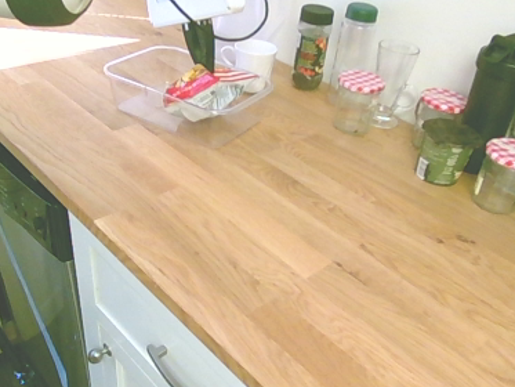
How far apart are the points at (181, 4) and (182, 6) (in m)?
0.004
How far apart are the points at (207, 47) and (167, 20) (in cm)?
8.7
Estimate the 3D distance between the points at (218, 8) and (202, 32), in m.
0.063
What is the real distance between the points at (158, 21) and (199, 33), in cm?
9.6
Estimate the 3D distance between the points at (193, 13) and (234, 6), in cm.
8.1
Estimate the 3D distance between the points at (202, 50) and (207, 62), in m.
0.023
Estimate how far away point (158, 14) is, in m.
0.919
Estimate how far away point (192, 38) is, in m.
0.894
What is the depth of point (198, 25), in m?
0.875
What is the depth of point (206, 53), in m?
0.894
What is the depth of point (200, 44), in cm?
88.7
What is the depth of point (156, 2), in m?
0.910
